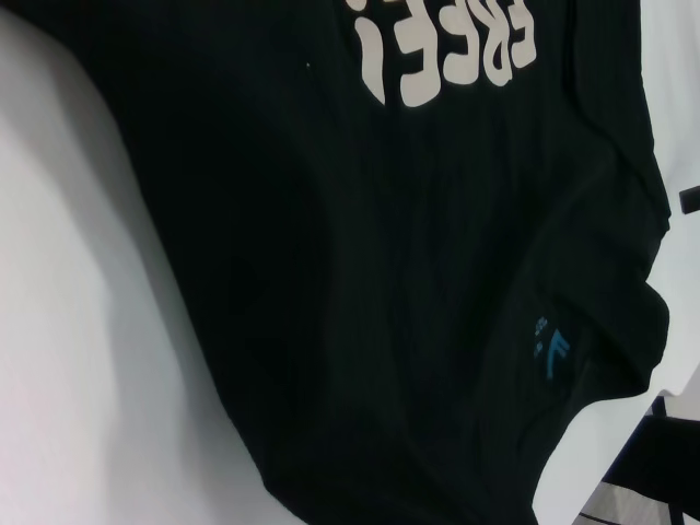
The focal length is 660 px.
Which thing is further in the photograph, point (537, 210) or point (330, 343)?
point (537, 210)

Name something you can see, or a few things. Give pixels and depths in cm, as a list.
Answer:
- blue neck label [549, 352]: 33.7 cm

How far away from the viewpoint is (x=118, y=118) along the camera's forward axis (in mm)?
157

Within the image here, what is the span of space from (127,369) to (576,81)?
12.70 inches

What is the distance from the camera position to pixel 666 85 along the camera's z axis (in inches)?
22.84

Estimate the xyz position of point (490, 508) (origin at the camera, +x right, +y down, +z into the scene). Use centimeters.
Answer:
(5.9, 9.6, 26.7)

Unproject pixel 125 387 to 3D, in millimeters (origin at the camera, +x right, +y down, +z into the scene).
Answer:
(-53, 30, 163)

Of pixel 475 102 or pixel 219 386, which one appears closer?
pixel 219 386

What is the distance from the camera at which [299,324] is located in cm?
17.2

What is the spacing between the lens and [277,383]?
175mm

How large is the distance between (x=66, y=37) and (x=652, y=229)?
0.417m

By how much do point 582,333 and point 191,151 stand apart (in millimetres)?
269

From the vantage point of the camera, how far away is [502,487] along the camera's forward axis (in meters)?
0.282

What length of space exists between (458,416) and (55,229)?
0.562 feet

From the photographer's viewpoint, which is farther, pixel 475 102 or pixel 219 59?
pixel 475 102

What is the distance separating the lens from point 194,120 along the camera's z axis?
0.159 meters

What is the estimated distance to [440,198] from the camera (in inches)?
10.75

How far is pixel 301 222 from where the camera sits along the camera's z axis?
16.9cm
